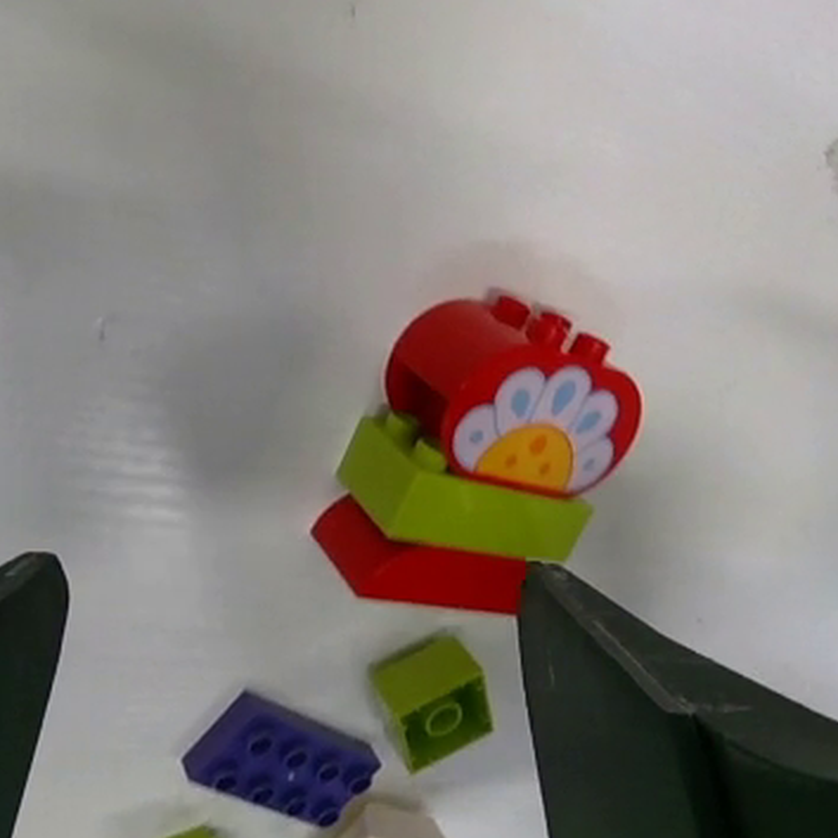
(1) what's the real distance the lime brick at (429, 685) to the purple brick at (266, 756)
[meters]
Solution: 0.055 meters or so.
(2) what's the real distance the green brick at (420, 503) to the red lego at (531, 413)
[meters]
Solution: 0.035 meters or so.
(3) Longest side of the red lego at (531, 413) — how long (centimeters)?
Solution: I'd guess 6.8 centimeters.
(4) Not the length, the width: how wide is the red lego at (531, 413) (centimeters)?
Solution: 4.7 centimeters
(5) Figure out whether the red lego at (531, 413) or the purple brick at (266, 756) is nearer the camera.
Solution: The red lego, I think.
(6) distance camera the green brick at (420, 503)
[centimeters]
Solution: Approximately 23.0 centimeters.
